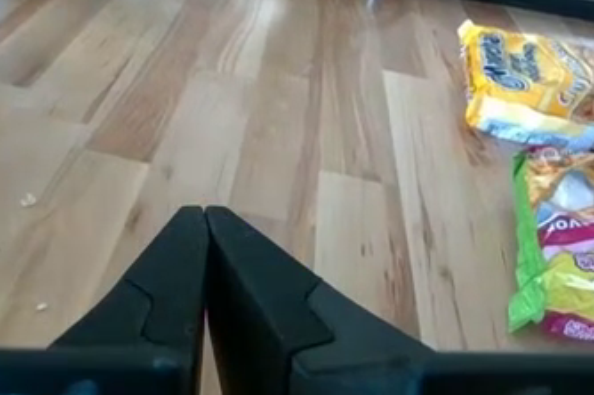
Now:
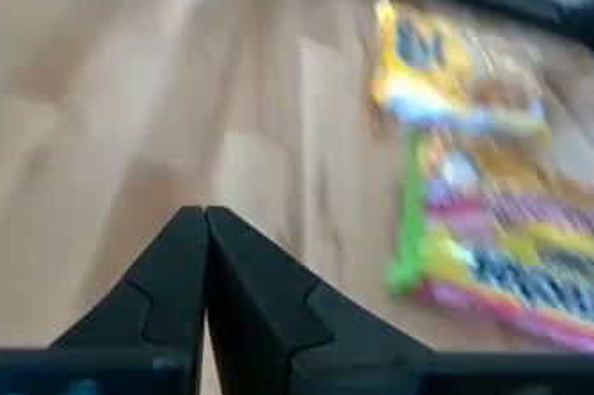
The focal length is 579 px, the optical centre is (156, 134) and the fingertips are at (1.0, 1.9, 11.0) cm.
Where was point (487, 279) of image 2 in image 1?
out of view
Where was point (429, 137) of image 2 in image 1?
[534, 159]
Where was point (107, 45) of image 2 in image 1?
[188, 96]
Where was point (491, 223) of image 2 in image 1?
out of view
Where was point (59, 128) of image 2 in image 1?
[151, 183]
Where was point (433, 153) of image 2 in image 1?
[541, 176]
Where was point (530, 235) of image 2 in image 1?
out of view
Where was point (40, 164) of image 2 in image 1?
[136, 219]
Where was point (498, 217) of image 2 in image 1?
out of view
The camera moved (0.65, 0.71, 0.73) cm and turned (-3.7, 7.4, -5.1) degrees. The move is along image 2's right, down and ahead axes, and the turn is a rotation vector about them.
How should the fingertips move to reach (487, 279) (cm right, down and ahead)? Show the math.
Match in image 1: out of view, so can't triangulate
Estimated depth ≈ 24.2 cm
Right of the camera ≈ 14.0 cm
Down from the camera ≈ 6.1 cm
Offset = (right, down, depth) - fingertips = (14.0, 6.1, 24.2) - (1.0, 1.9, 11.0) = (13.0, 4.2, 13.2) cm
If I closed now, would that point be between the fingertips? no
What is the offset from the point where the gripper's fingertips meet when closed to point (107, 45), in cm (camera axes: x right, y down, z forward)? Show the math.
Match in image 1: (188, 96)
Lens distortion: small
Without the rotation = (188, 96) rotated by (3.7, -7.4, 5.1) degrees = (118, 58)
Disparity in y = 58 - 45 = 13 px
Pixels from centre = 58 - 134 = -76 px
Depth = (focal length · move down - pixels from centre · move ahead) / disparity = (579 · 0.71 - (-76) · 0.73) / 13 = (411.09 - (-55.48)) / 13 = 466.57 / 13 = 35.9 cm
Right of the camera = (x - centre x) · depth / focal length = (107 - 156) · 35.9 / 579 = -3.0 cm
Down from the camera = (y - centre y) · depth / focal length = (45 - 134) · 35.9 / 579 = -5.5 cm
Offset = (right, down, depth) - fingertips = (-3.0, -5.5, 35.9) - (1.0, 1.9, 11.0) = (-4.0, -7.4, 24.9) cm
If I closed now, would that point be between the fingertips? no
